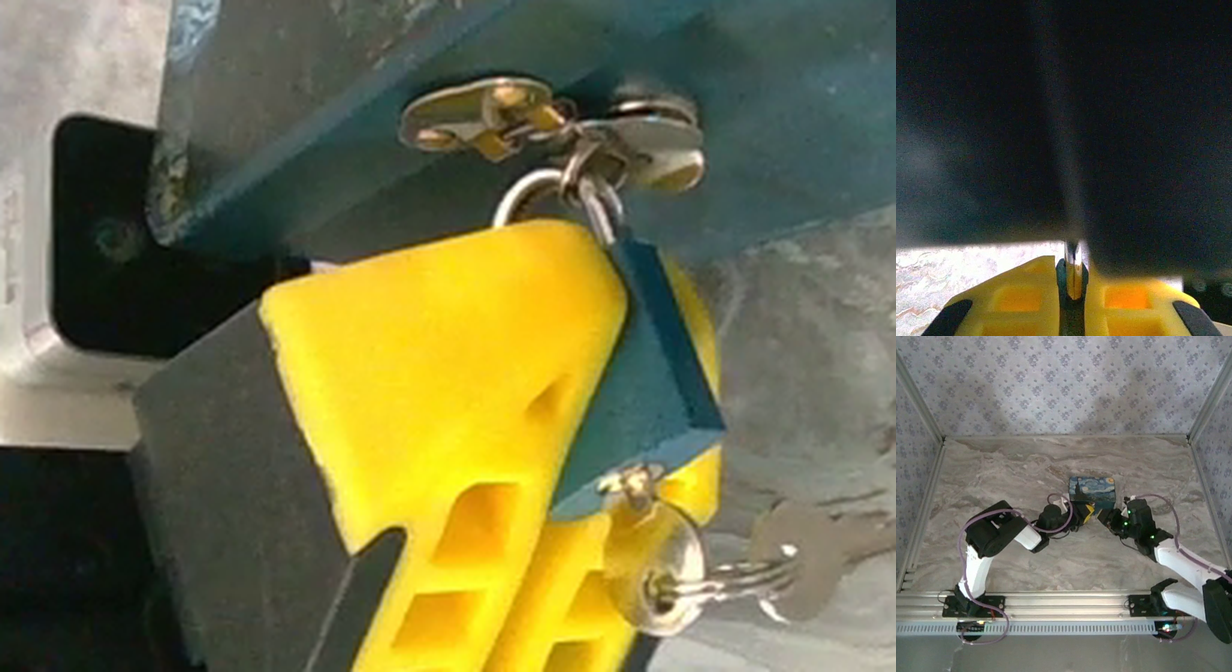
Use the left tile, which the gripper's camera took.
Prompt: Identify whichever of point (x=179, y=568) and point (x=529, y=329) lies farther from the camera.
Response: Point (x=179, y=568), it's more distant.

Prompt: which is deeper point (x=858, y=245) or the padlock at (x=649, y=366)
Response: Looks like point (x=858, y=245).

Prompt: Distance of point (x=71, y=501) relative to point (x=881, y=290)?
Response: About 5.0 inches apart.

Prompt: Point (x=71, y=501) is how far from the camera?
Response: 6.5 inches from the camera.

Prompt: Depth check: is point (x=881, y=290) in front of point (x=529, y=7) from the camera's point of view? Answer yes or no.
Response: no

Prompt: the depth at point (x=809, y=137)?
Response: It's about 5.3 inches away.

